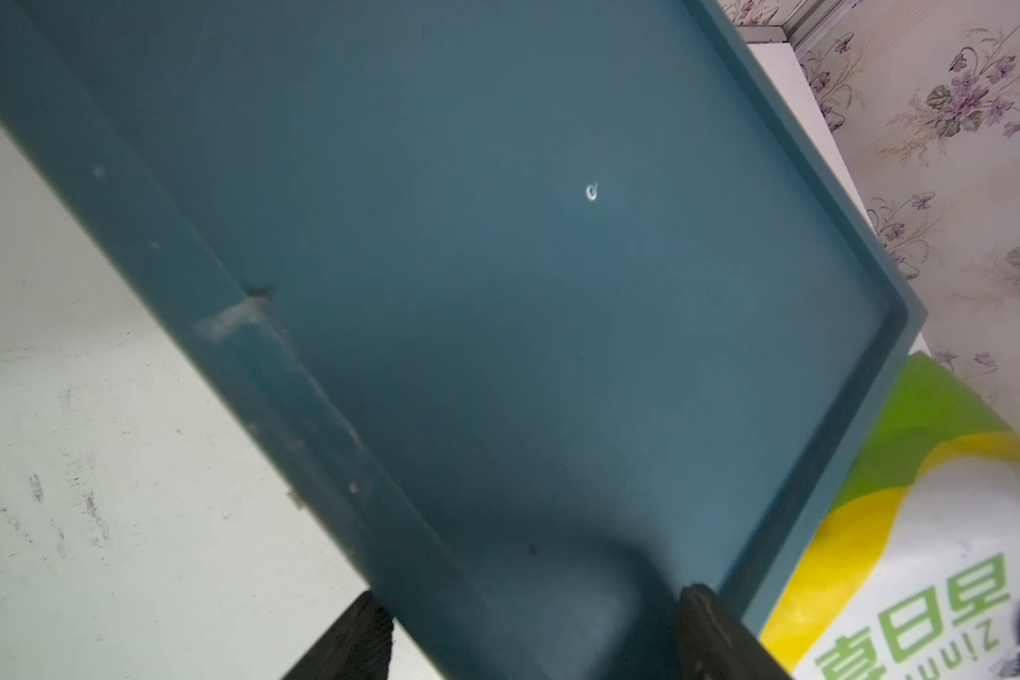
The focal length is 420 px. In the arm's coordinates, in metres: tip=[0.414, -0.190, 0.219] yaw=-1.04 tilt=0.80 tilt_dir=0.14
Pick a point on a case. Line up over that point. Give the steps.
Case: pixel (465, 257)
Going straight down, the gripper lands at: (538, 607)
Error right in the picture ≈ -0.021 m
Error up in the picture ≈ 0.073 m
Picture right, in the arm's axes = (cos(yaw), sin(yaw)) = (cos(-1.04), sin(-1.04)) = (0.506, -0.862)
Picture up, in the arm's axes = (-sin(yaw), cos(yaw)) = (0.862, 0.506)
Move = error right × picture right + error up × picture up = -0.021 × (0.506, -0.862) + 0.073 × (0.862, 0.506) = (0.052, 0.055) m
Target = tip + move = (0.414, -0.190) + (0.052, 0.055) = (0.466, -0.135) m
Distance to move = √(0.052² + 0.055²) = 0.076 m
Already lined up (within 0.02 m)? 0.076 ≥ 0.02, so no
